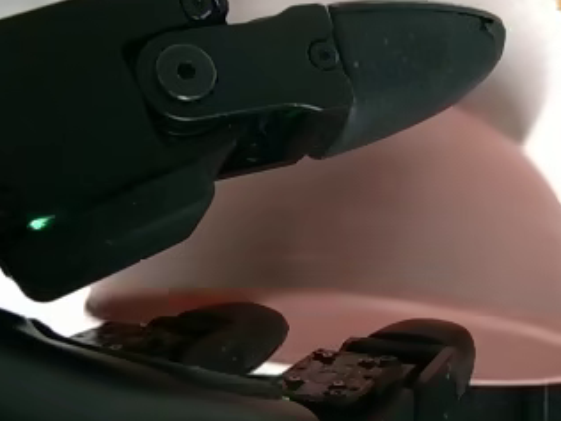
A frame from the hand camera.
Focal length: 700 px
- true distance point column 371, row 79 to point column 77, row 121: 4 centimetres.
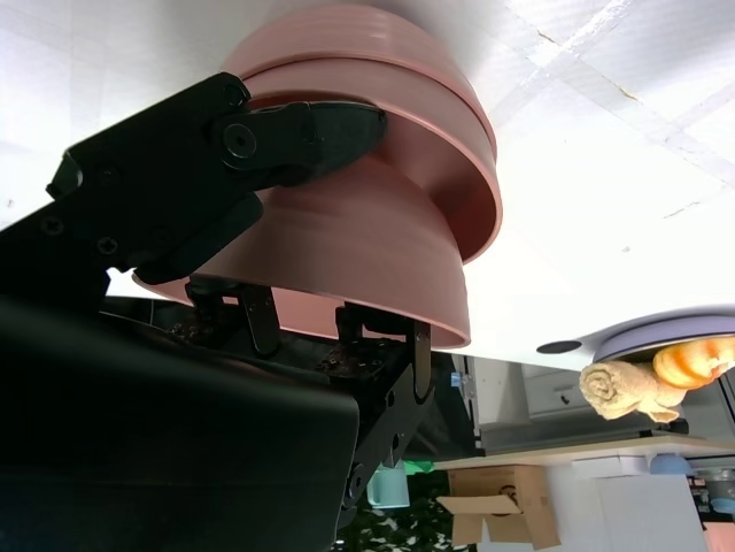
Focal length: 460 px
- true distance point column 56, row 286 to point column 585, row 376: 58 centimetres.
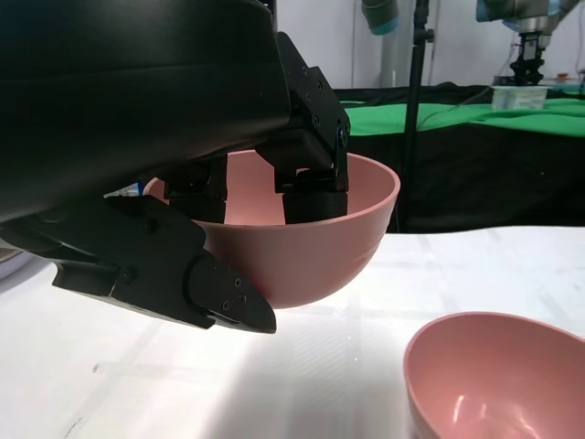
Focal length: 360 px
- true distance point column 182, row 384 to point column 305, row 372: 9 centimetres.
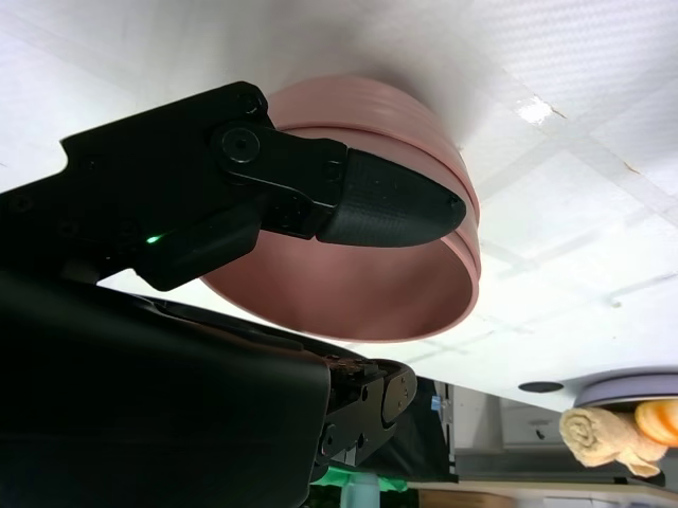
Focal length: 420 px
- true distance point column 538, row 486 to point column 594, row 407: 109 centimetres.
